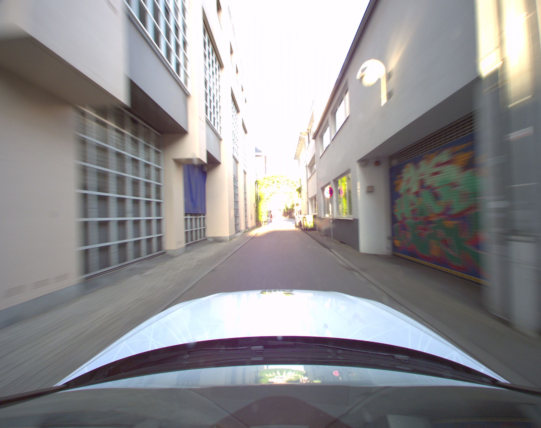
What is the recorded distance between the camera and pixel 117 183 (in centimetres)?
551

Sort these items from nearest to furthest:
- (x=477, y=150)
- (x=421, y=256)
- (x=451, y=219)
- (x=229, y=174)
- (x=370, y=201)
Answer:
(x=477, y=150) < (x=451, y=219) < (x=421, y=256) < (x=370, y=201) < (x=229, y=174)

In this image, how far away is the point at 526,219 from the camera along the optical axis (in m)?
2.46

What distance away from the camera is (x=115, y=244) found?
5.15 m

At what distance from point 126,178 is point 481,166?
312 inches

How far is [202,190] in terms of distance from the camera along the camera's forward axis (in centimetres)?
1144

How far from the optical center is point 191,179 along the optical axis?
32.8 ft

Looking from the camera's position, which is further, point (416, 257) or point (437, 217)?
point (416, 257)

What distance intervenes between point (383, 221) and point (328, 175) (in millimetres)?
5463

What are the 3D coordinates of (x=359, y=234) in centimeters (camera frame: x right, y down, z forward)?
(318, 80, 756)

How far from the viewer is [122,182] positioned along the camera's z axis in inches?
223

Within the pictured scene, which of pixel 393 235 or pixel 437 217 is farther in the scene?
pixel 393 235

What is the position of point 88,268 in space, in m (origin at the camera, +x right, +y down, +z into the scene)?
(-3.97, 1.17, 4.34)

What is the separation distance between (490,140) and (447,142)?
6.98ft

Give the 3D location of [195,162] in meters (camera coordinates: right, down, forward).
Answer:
(-3.19, -2.01, 8.15)

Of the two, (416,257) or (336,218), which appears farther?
(336,218)

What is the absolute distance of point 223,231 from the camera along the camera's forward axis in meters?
12.0

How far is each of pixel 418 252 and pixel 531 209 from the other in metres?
3.54

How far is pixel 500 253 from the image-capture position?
106 inches

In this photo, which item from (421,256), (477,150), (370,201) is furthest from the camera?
(370,201)

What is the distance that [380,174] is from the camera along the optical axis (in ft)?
23.2

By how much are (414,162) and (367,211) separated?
2.21m

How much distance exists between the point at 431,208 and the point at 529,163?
2.90 meters
